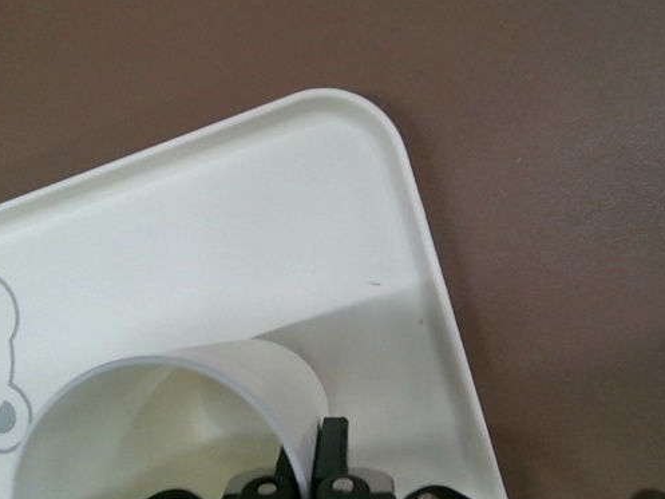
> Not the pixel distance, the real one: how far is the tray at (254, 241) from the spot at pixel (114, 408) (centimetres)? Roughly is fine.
About 8 cm, straight-line.
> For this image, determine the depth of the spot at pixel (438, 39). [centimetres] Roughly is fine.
Its depth is about 19 cm.
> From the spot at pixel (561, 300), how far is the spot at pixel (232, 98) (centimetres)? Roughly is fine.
15 cm
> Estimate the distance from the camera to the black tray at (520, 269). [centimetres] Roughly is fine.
I don't see the black tray anywhere in the frame.
